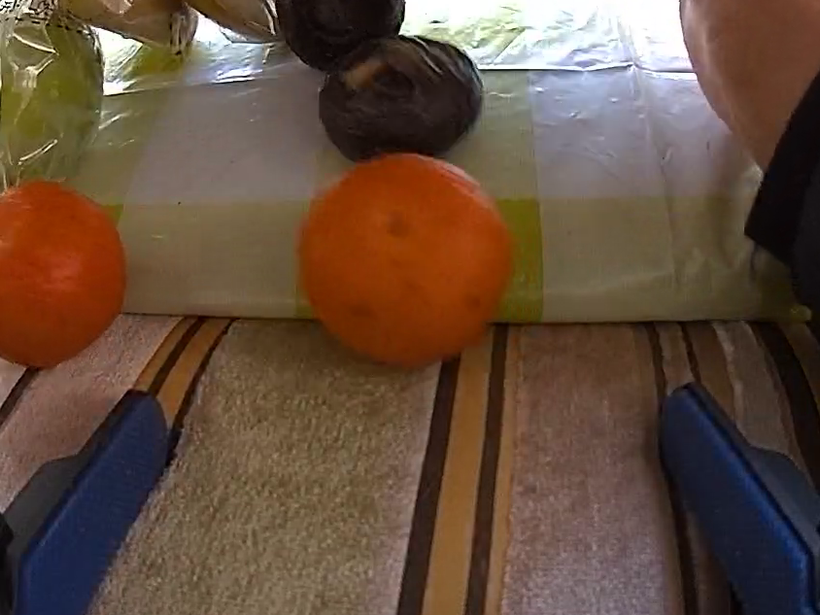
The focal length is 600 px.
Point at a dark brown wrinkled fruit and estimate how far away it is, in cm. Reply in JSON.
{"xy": [404, 91], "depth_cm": 13.8}
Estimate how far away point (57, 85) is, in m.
0.15
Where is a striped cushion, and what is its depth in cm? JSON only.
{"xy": [393, 609], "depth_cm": 8.0}
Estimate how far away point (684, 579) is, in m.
0.08
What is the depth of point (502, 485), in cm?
9.8
